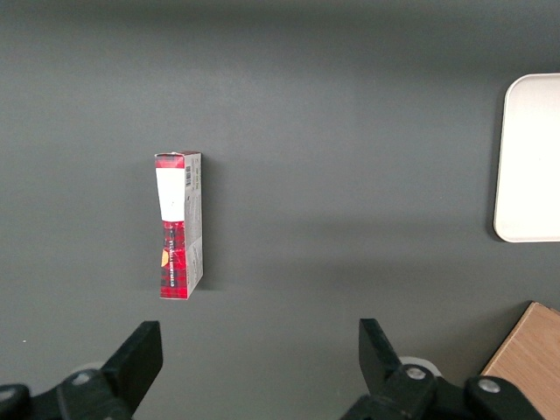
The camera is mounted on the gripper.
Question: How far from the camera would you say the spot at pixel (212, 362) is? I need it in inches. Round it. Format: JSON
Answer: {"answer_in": 23}

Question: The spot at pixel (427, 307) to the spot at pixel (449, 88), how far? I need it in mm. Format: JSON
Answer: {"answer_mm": 358}

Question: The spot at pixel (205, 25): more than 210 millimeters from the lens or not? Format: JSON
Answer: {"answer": true}

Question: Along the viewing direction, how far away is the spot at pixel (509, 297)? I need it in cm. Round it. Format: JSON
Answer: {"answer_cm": 58}

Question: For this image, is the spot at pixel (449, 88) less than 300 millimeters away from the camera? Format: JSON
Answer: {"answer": false}

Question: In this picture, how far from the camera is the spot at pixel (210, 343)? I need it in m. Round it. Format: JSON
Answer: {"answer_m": 0.59}

